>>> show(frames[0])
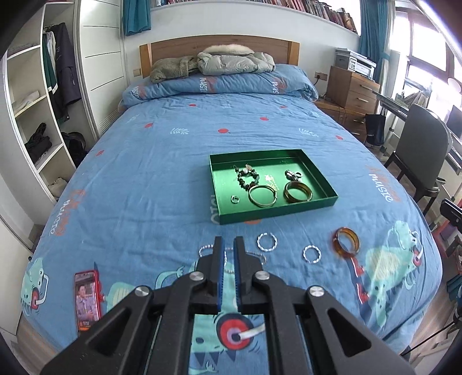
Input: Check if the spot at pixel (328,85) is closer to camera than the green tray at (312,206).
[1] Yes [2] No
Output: [2]
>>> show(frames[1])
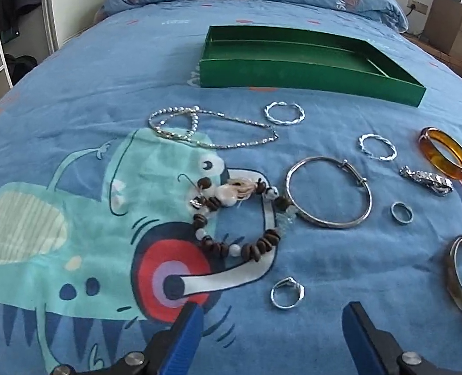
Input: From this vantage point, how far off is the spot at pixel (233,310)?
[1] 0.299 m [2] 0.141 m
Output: [2]
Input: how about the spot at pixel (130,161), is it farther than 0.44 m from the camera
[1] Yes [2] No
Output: [2]
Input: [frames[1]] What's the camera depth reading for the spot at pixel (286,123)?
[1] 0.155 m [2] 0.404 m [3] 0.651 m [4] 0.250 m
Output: [4]
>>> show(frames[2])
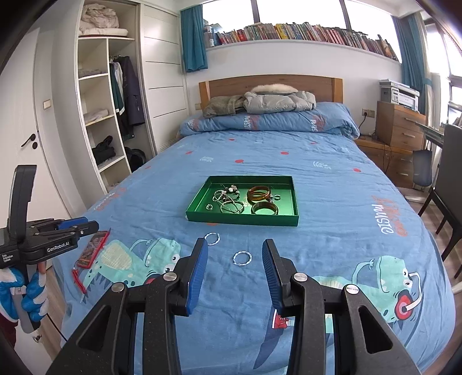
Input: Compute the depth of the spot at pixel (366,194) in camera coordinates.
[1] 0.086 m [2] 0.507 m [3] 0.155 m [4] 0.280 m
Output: [2]
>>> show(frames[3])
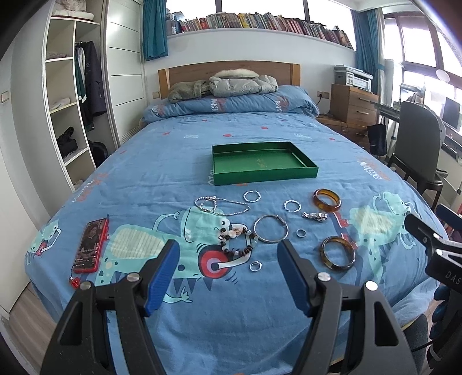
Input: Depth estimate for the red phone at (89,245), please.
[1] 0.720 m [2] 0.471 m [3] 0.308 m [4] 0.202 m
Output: [3]
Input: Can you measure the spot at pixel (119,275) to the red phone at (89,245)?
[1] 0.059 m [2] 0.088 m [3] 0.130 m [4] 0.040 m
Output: [3]
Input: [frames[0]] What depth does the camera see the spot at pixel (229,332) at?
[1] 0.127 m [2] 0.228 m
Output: [2]
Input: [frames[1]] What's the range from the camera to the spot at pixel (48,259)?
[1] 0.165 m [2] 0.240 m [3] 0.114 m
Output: [1]
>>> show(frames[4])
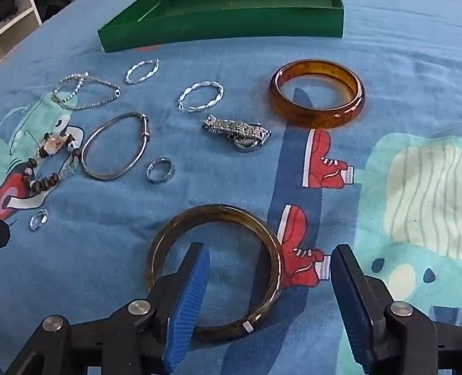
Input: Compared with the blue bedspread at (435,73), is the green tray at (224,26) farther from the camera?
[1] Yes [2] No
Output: [1]
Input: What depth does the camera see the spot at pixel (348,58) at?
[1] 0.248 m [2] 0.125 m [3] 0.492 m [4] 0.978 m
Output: [1]
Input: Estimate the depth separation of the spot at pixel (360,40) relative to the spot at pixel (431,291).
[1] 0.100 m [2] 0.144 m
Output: [2]
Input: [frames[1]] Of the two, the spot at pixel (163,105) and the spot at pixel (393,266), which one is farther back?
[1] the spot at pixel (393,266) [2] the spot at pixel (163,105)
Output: [2]
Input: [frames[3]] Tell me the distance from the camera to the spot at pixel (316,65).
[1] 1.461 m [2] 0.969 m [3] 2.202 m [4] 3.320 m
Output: [1]
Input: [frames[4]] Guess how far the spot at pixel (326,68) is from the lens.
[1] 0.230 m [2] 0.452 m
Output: [1]
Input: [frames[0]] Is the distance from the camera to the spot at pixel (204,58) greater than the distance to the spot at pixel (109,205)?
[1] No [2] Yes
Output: [2]
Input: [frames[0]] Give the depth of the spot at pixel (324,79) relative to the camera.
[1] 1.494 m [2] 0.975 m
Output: [1]
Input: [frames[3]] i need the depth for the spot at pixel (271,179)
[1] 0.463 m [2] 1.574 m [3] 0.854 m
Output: [1]
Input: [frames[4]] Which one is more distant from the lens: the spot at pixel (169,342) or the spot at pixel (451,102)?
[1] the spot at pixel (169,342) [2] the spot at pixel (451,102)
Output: [2]
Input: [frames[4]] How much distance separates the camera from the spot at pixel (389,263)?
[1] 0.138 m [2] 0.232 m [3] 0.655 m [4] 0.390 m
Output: [1]
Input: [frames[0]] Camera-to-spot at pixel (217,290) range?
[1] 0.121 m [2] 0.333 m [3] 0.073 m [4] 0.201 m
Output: [3]
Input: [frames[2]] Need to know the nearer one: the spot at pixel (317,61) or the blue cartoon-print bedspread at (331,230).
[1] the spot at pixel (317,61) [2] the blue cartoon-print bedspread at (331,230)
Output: [2]
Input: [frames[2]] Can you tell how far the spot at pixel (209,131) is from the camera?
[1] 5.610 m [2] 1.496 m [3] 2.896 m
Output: [2]
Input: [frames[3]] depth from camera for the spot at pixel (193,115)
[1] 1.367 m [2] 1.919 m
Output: [1]
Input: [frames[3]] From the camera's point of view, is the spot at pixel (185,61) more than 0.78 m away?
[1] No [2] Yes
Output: [2]
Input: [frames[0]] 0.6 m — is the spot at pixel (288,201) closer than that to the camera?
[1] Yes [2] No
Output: [1]
